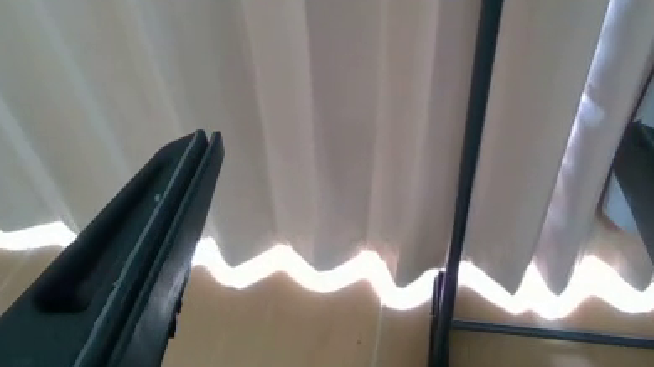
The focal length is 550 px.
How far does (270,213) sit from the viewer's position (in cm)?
114.2

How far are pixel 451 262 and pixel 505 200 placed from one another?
0.221m

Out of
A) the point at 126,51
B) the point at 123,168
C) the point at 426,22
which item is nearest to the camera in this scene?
the point at 426,22

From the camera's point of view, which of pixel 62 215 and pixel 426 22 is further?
pixel 62 215

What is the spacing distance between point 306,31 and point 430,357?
2.044 ft

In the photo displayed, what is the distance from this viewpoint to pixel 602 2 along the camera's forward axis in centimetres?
64.9

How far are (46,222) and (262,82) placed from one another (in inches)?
28.73

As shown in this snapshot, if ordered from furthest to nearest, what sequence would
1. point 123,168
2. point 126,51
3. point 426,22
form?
point 123,168 > point 126,51 > point 426,22

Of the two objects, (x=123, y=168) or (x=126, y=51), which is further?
(x=123, y=168)

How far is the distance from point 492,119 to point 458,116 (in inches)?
2.53

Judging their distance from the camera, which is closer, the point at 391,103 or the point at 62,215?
the point at 391,103

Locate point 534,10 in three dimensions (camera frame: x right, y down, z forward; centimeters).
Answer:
(27.7, -23.2, 70.7)

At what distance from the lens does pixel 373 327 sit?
43.03 inches

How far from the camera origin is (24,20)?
0.888m

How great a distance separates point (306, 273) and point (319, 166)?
12.96 inches

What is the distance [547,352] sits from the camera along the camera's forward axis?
3.301 ft

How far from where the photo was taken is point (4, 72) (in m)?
0.977

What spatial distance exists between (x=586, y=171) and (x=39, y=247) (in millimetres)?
1212

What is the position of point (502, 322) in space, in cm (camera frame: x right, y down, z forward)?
(34.6, 27.5, 106.0)

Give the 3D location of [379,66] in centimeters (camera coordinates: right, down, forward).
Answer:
(8.0, -17.7, 82.0)

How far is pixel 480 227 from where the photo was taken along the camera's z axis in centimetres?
103.2

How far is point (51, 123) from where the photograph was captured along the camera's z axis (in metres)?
1.053

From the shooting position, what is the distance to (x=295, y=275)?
1201 mm
